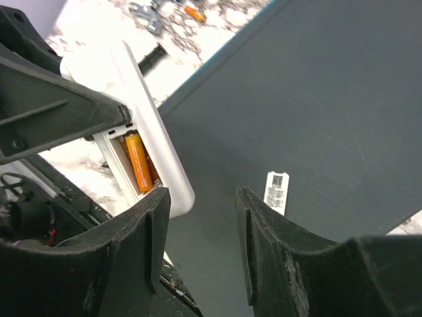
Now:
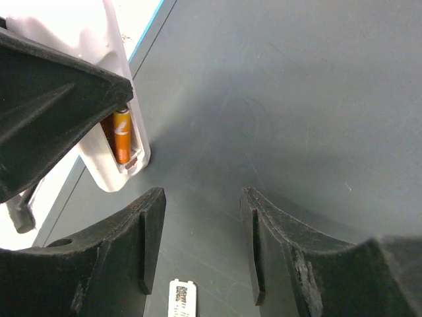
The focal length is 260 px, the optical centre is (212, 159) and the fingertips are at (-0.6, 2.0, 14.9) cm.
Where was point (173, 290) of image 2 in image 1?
[270, 178]
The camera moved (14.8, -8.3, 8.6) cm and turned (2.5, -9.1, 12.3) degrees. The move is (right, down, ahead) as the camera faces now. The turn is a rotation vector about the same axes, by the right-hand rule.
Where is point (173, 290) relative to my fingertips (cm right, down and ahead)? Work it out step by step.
Same point in image 1: (270, 178)
Lens distortion: small
With the camera's turn undone = (270, 178) rotated by (-2.5, 9.1, -12.3) degrees = (319, 173)
Parallax in x = 319 - 173 = 146 px
Pixels from centre = 319 - 212 = 107 px
Depth = (focal length * move right - pixels from centre * move ahead) / parallax = (260 * 14.8 - 107 * 8.6) / 146 = (3848 - 920.2) / 146 = 2927.8 / 146 = 20.1 cm
Right of the camera = (x - centre x) * depth / focal length = (173 - 212) * 20.1 / 260 = -3.0 cm
Down from the camera = (y - centre y) * depth / focal length = (290 - 159) * 20.1 / 260 = 10.1 cm
From the fingertips = (right, down, depth) - fingertips = (-3.0, 10.1, 20.1) - (-0.6, 2.0, 14.9) = (-2.4, 8.1, 5.2) cm
If I closed now, would that point be between the fingertips? no
